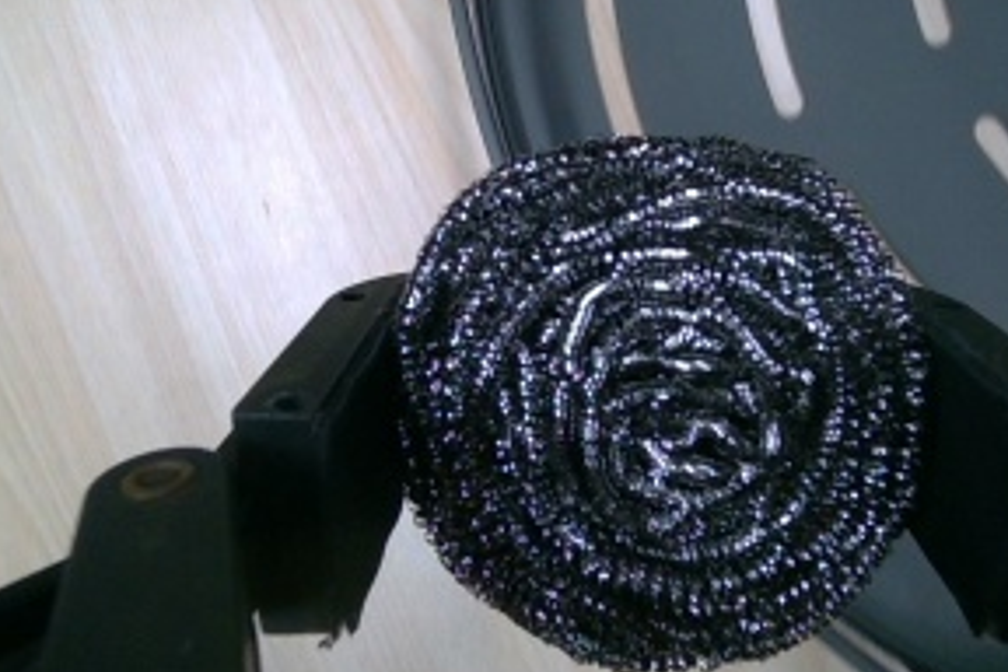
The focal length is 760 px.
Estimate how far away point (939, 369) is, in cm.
7.5
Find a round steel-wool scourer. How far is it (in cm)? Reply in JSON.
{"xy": [663, 348], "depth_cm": 6.5}
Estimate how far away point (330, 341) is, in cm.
7.9
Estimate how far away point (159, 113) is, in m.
0.203
